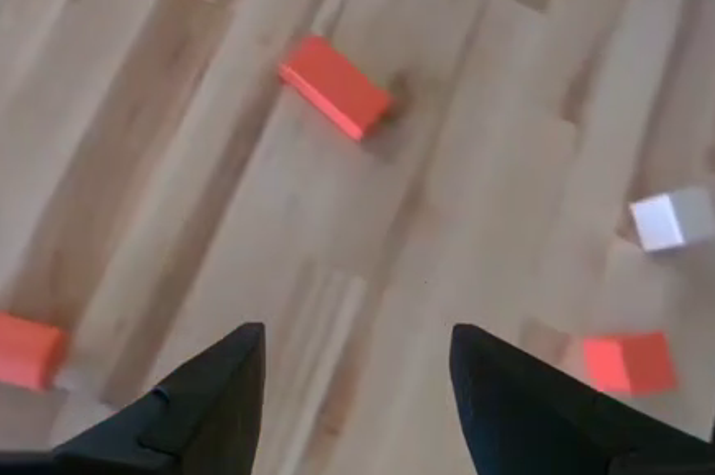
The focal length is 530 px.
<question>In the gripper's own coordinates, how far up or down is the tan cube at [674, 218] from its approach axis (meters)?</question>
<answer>down by 0.026</answer>
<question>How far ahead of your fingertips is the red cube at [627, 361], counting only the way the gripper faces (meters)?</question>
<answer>0.149</answer>
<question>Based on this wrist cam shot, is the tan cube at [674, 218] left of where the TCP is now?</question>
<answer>no</answer>
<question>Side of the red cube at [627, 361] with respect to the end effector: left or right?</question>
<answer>right</answer>
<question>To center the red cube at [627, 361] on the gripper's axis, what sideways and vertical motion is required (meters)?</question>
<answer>right by 0.153, down by 0.092</answer>
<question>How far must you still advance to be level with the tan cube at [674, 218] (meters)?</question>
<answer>0.196</answer>
